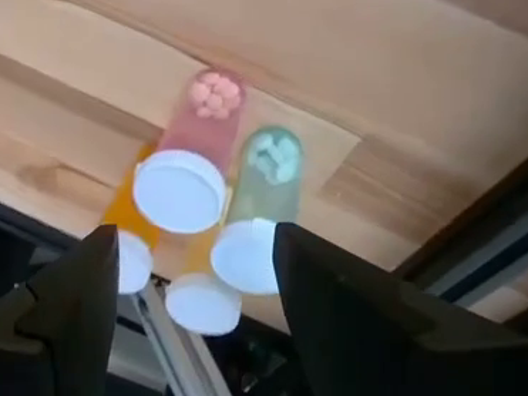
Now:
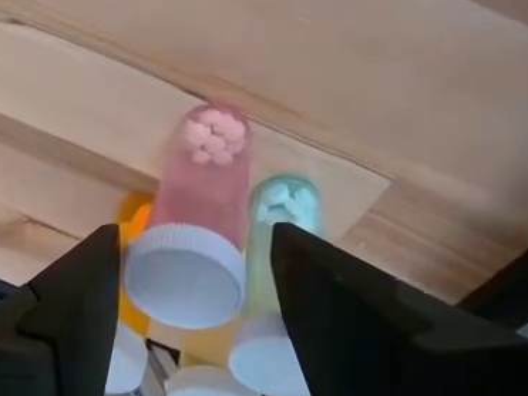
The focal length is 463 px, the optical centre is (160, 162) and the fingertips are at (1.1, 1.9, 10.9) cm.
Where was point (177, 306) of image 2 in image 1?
[171, 213]
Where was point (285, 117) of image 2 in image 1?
[274, 81]
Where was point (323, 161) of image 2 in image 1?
[304, 118]
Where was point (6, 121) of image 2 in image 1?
[47, 80]
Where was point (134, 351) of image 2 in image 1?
[142, 255]
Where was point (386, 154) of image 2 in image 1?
[357, 116]
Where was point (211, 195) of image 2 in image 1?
[209, 143]
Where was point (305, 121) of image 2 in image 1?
[290, 86]
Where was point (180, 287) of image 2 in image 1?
[174, 196]
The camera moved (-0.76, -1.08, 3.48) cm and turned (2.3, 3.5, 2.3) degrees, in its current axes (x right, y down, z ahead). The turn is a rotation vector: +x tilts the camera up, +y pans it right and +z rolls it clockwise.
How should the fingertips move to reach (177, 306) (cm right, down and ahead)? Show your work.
In image 1: (171, 213)
Lens distortion: small
Corrected for the turn = (171, 213) rotated by (-2.3, -3.5, -2.3) degrees = (145, 232)
Disparity in y = 232 - 306 = -74 px
Pixels from centre = 232 - 162 = 70 px
Depth = (focal length * move down - pixels from centre * move ahead) / disparity = (463 * (-1.08) - 70 * 3.48) / (-74) = (-500.04 - 243.6) / (-74) = -743.64 / (-74) = 10.0 cm
Right of the camera = (x - centre x) * depth / focal length = (177 - 160) * 10.0 / 463 = 0.4 cm
Down from the camera = (y - centre y) * depth / focal length = (306 - 162) * 10.0 / 463 = 3.1 cm
Offset = (right, down, depth) - fingertips = (0.4, 3.1, 10.0) - (1.1, 1.9, 10.9) = (-0.7, 1.2, -0.9) cm
Between the fingers? yes
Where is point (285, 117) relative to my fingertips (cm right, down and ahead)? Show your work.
In image 1: (274, 81)
Lens distortion: small
Corrected for the turn = (274, 81) rotated by (-2.3, -3.5, -2.3) degrees = (241, 97)
Disparity in x = 241 - 285 = -44 px
Pixels from centre = 241 - 160 = 81 px
Depth = (focal length * move right - pixels from centre * move ahead) / disparity = (463 * (-0.76) - 81 * 3.48) / (-44) = (-351.88 - 281.88) / (-44) = -633.76 / (-44) = 14.4 cm
Right of the camera = (x - centre x) * depth / focal length = (285 - 160) * 14.4 / 463 = 3.9 cm
Down from the camera = (y - centre y) * depth / focal length = (117 - 162) * 14.4 / 463 = -1.4 cm
Offset = (right, down, depth) - fingertips = (3.9, -1.4, 14.4) - (1.1, 1.9, 10.9) = (2.8, -3.3, 3.5) cm
Between the fingers? no
